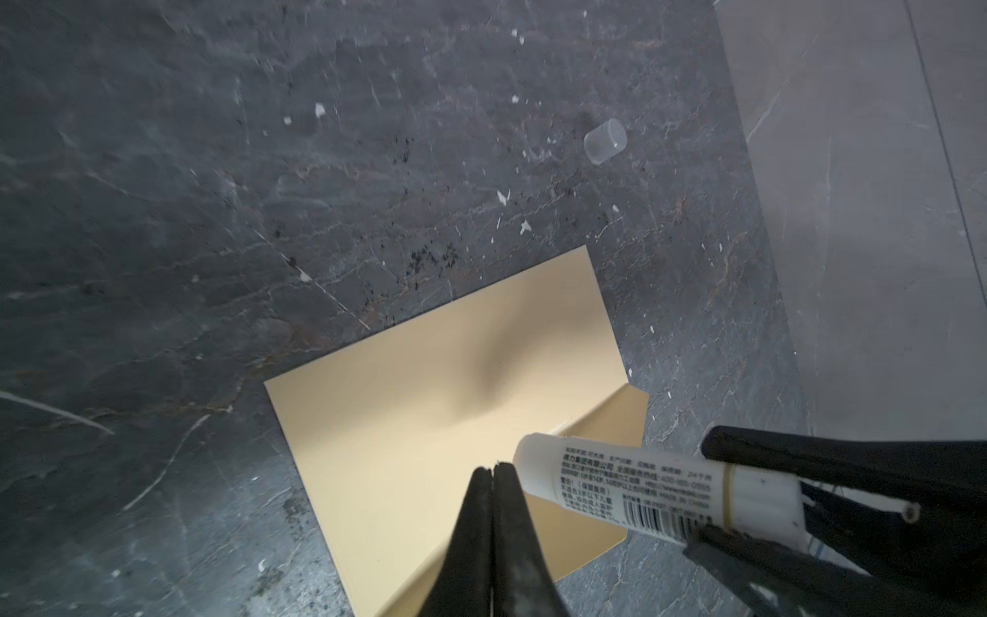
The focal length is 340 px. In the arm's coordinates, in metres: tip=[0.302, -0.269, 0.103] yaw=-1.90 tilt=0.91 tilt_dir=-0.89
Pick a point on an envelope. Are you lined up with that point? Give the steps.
Envelope: pixel (427, 401)
Where the gripper would land if lowered vertically: (387, 450)
Offset right in the image ≈ 0.019 m
Offset up in the image ≈ 0.020 m
Image right, in the arm's axes = (cos(yaw), sin(yaw)) = (cos(-1.90), sin(-1.90)) = (-0.323, -0.946)
Image up, in the arm's axes = (-sin(yaw), cos(yaw)) = (0.946, -0.323)
Move = offset right × image right + offset up × image up = 0.019 × (-0.323, -0.946) + 0.020 × (0.946, -0.323) = (0.013, -0.024) m
Goal = tip + move = (0.302, -0.269) + (0.013, -0.024) = (0.315, -0.293) m
Distance to move = √(0.013² + (-0.024)²) = 0.027 m
Lined up (within 0.02 m)? 0.027 ≥ 0.02, so no
